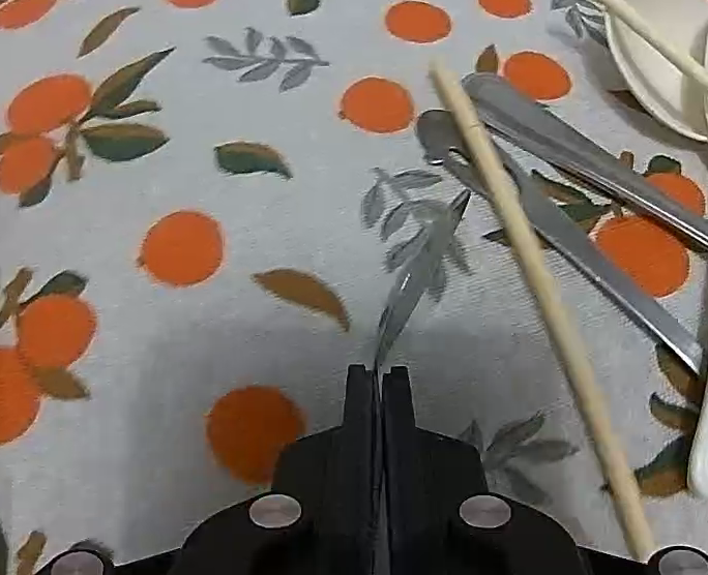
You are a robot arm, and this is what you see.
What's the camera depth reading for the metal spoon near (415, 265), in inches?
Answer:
It's 6.0 inches away.
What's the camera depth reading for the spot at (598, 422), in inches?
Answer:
It's 5.3 inches away.
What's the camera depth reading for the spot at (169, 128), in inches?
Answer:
It's 6.6 inches away.
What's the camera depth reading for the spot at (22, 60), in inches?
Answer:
It's 7.1 inches away.
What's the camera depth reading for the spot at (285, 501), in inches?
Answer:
It's 3.4 inches away.
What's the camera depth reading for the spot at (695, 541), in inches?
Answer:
It's 4.8 inches away.
